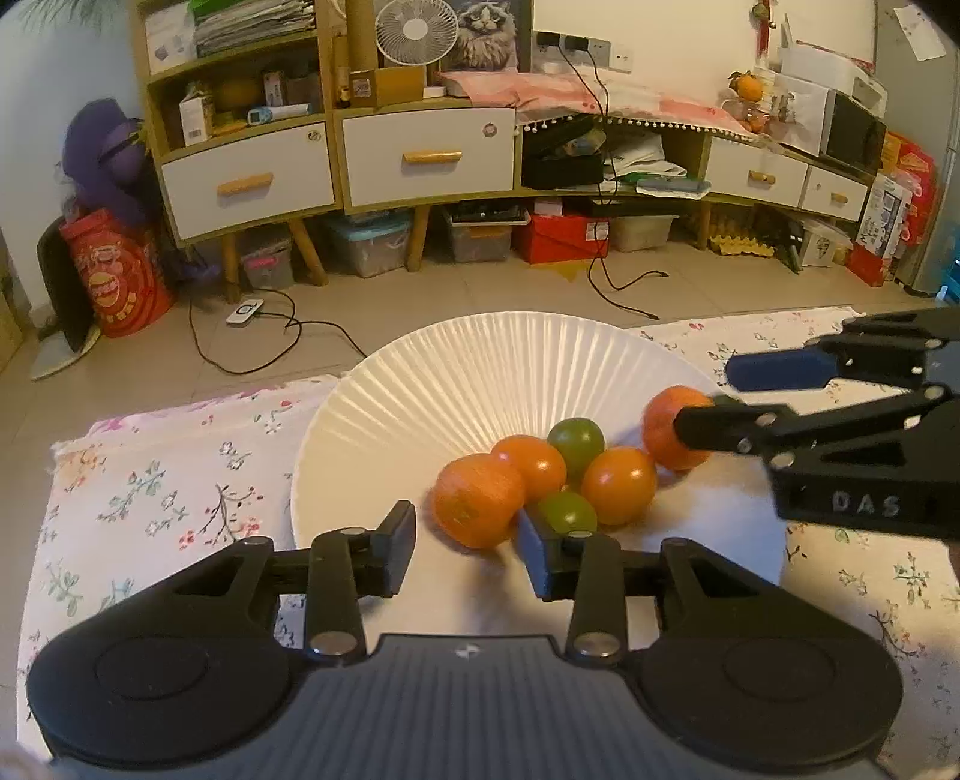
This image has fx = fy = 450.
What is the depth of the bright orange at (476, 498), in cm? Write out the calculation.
Physical span ≈ 3.8 cm
Edge pixels: (458, 542), (495, 456)
Span in pixels = √((495 - 458)² + (542 - 456)²) = 94 px
Distance = focal length × physical span / span in pixels = 450 × 3.8 / 94 = 18.2 cm
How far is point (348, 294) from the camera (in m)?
0.981
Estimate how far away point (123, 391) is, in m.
0.764
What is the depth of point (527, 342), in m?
0.249
